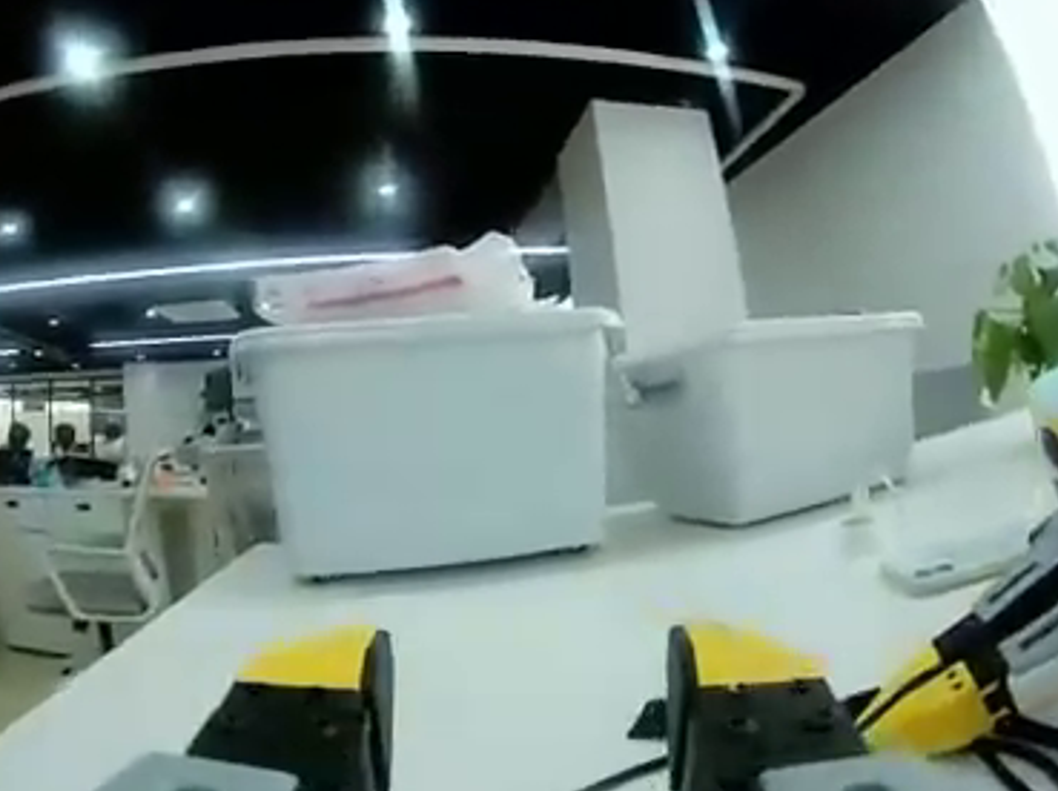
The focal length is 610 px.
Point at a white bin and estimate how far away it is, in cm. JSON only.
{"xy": [428, 439], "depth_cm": 63.1}
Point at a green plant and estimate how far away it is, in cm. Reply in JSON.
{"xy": [1039, 313], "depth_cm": 68.3}
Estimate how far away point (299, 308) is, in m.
0.70
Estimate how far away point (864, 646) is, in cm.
27.5
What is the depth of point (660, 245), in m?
3.08
